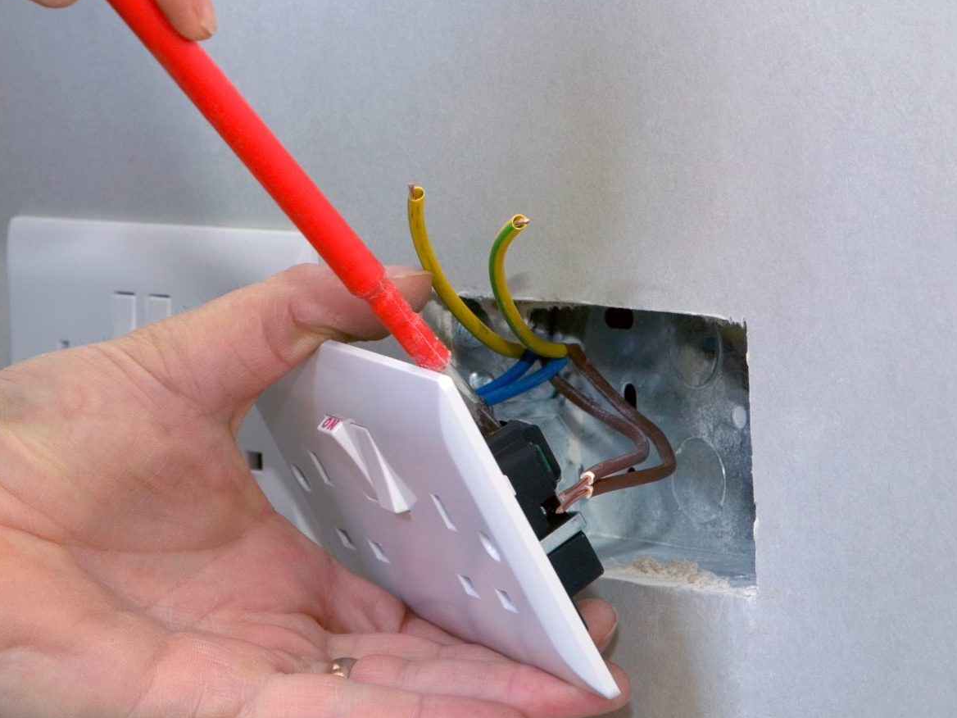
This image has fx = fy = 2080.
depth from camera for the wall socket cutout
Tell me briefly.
About 0.540 metres.
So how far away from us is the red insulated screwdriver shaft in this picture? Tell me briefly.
That's 0.474 metres.
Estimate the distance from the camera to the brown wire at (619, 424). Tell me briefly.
The depth is 0.538 metres.
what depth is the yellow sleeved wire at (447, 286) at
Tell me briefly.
0.523 metres or so.
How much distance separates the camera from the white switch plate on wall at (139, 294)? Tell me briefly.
I'd say 0.603 metres.
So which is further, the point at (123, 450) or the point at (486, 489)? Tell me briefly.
My answer is the point at (123, 450).
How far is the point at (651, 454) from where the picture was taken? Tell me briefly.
It's 0.540 metres away.
